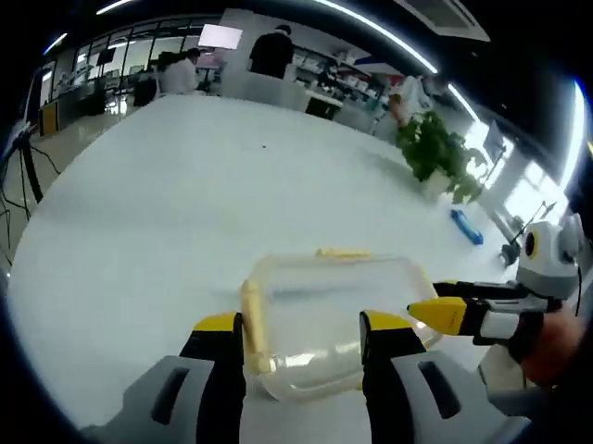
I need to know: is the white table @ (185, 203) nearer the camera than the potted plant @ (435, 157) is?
yes
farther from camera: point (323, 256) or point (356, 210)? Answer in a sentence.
Point (356, 210) is deeper.
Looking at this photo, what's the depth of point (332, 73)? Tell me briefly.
About 3367 mm from the camera.
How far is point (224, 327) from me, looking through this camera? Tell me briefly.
82 mm from the camera.
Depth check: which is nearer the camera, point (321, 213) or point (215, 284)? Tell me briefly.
Point (215, 284), by the look of it.
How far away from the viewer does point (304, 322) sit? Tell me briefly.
Somewhere near 156 mm.
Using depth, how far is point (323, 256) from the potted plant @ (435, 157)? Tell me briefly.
Somewhere around 587 mm.
